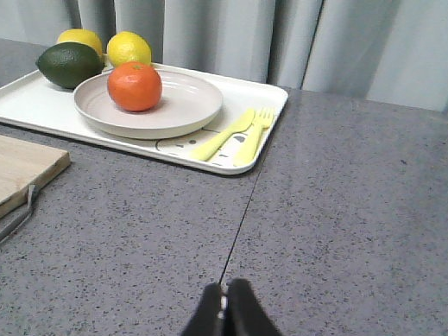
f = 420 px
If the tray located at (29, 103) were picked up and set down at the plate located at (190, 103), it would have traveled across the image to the right.
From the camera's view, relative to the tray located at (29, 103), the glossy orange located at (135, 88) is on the right.
